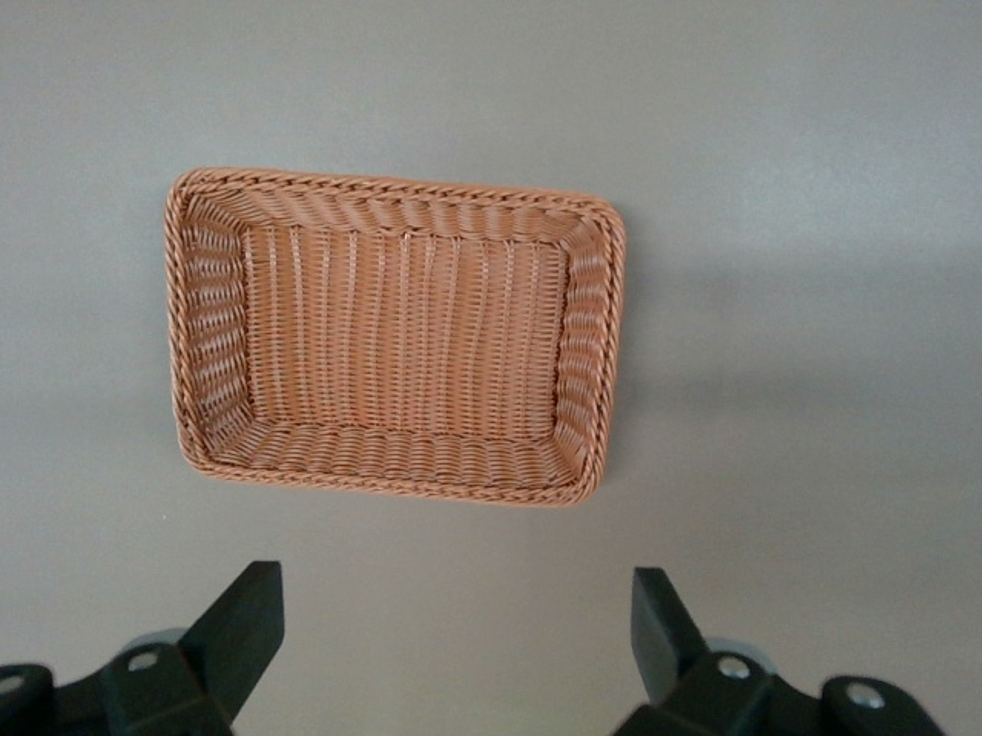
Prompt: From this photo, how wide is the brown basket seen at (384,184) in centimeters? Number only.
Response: 24.4

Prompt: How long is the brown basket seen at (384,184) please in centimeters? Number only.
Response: 34.6

